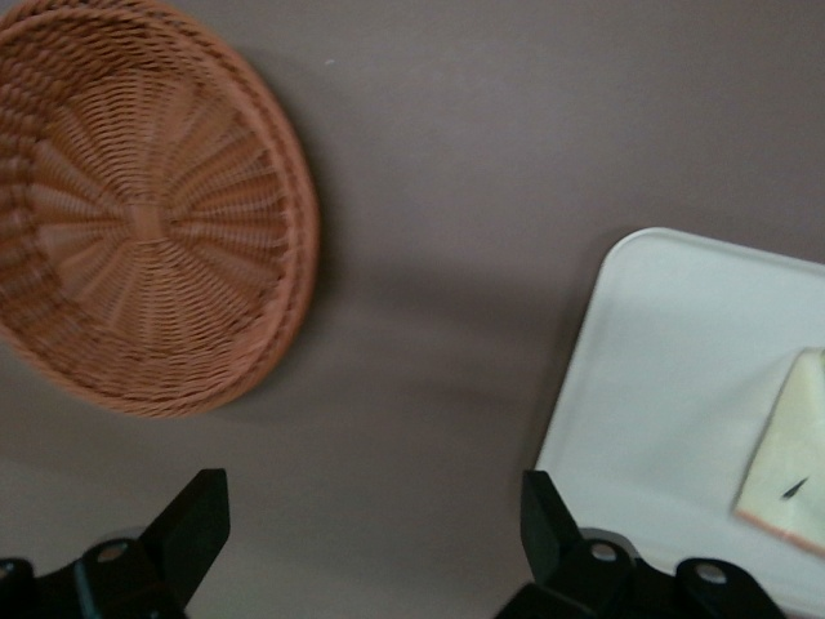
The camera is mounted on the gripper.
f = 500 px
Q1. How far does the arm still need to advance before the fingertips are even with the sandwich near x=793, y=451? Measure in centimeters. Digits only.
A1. 19.5

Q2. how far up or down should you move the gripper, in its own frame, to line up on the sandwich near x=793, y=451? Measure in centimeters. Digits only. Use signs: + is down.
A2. 8.2

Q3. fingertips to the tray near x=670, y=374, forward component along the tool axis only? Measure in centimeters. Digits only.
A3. 20.8

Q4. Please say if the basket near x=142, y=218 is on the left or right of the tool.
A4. left

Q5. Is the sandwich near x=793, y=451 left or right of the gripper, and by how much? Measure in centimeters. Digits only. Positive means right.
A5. 29.5

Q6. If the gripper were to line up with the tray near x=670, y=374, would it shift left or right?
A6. right

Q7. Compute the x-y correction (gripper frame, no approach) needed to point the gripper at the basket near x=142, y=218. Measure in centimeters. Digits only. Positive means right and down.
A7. (-20.3, -9.0)

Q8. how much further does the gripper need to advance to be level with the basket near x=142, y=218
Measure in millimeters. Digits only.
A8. 250

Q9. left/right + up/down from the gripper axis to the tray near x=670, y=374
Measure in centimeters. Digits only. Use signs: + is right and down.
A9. (20.5, 2.6)

